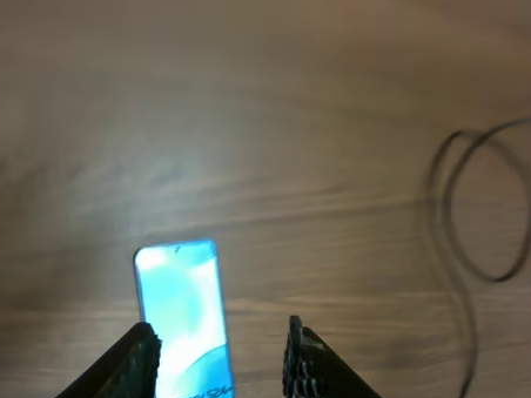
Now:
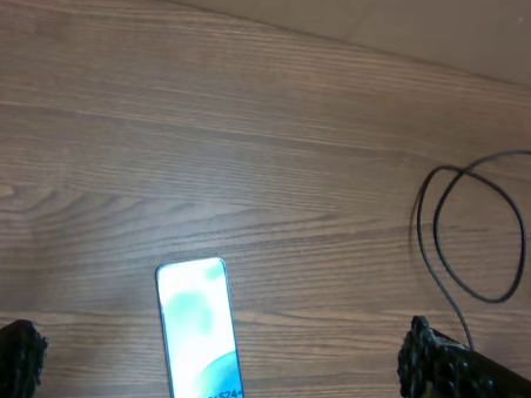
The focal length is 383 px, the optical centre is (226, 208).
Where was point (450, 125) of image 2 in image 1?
[472, 83]
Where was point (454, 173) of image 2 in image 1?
[470, 141]
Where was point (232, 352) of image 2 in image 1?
[221, 346]
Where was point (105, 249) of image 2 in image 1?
[71, 231]
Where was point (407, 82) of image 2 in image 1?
[430, 30]
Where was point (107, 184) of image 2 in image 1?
[72, 151]
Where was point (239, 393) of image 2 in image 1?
[229, 390]
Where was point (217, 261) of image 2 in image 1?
[208, 244]
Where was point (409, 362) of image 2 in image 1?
on the gripper
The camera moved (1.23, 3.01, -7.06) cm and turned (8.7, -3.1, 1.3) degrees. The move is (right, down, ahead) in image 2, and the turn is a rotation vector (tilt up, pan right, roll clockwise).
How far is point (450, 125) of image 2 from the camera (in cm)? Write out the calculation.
Same point in image 1: (472, 83)
Lens distortion: small
Without the rotation = (472, 83) rotated by (-8.7, 3.1, -1.3) degrees = (490, 136)
Disparity in x = 490 - 450 = 40 px
Pixels from centre = 490 - 226 = 264 px
Depth = (focal length · move right - pixels from centre · move ahead) / disparity = (383 · 1.23 - 264 · (-7.06)) / 40 = (471.09 - (-1863.84)) / 40 = 2334.93 / 40 = 58.4 cm
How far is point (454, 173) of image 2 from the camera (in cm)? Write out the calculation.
Same point in image 1: (470, 141)
Lens distortion: small
Without the rotation = (470, 141) rotated by (-8.7, 3.1, -1.3) degrees = (495, 193)
Disparity in x = 495 - 454 = 41 px
Pixels from centre = 495 - 226 = 269 px
Depth = (focal length · move right - pixels from centre · move ahead) / disparity = (383 · 1.23 - 269 · (-7.06)) / 41 = (471.09 - (-1899.14)) / 41 = 2370.23 / 41 = 57.8 cm
